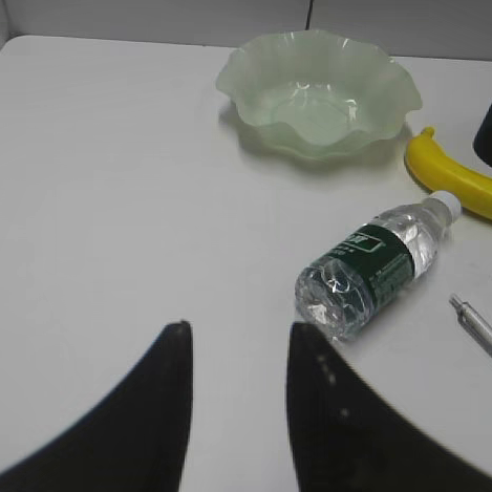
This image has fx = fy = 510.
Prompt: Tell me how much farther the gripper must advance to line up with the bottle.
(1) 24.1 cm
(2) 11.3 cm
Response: (1) 24.1 cm

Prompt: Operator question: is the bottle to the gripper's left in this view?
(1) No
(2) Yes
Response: (1) No

